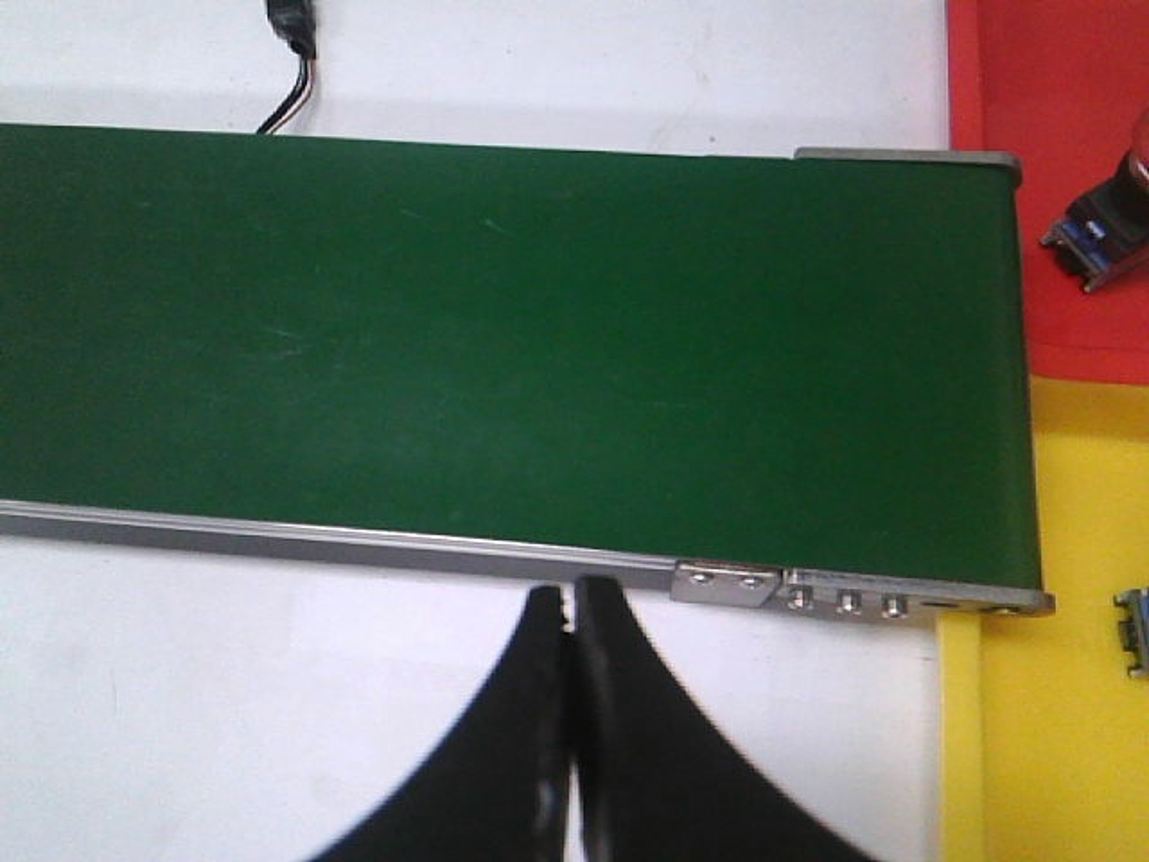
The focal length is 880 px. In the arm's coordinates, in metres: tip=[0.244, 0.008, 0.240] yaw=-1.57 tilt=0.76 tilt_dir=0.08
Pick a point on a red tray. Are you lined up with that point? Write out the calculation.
Red tray: at (1051, 72)
Where the gripper would land, going straight down: (631, 727)
Error right in the image ≈ 0.204 m
Error up in the image ≈ 0.285 m
Image right, in the arm's axes = (cos(yaw), sin(yaw)) = (cos(-1.57), sin(-1.57)) = (0.001, -1.000)
Image up, in the arm's axes = (-sin(yaw), cos(yaw)) = (1.000, 0.001)
Move = error right × image right + error up × image up = 0.204 × (0.001, -1.000) + 0.285 × (1.000, 0.001) = (0.285, -0.204) m
Goal = tip + move = (0.244, 0.008) + (0.285, -0.204) = (0.529, -0.196) m
Length of the move = √(0.285² + (-0.204)²) = 0.350 m
Lined up (within 0.02 m)? 0.350 ≥ 0.02, so no
